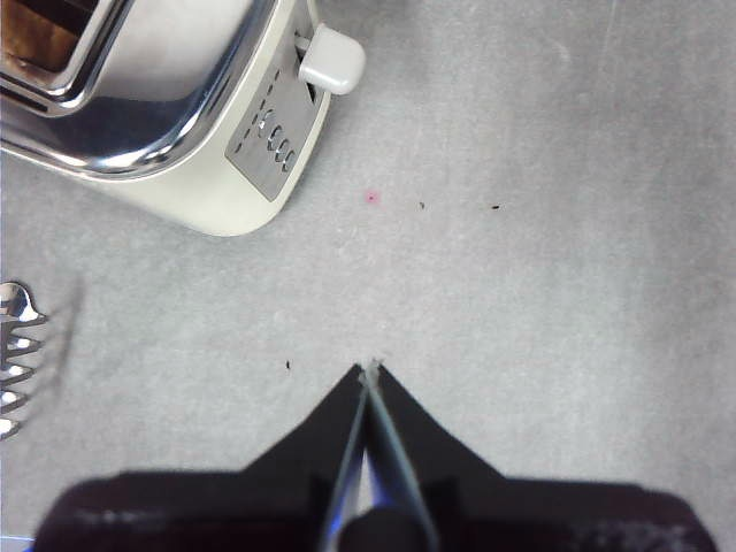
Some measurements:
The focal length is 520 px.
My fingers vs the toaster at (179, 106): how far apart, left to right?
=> Estimate: 2.8 inches to the left.
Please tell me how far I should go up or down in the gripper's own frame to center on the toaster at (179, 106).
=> It's 2.4 inches up in the gripper's frame.
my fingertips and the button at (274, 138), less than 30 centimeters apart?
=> Yes.
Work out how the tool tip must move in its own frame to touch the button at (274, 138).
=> It's 2.0 inches to the left, 1.6 inches up and 6.1 inches forward.
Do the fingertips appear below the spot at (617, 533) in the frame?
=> No.
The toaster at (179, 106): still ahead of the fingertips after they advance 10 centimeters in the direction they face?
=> No.
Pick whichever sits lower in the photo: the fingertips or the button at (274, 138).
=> The fingertips are lower in the photo.
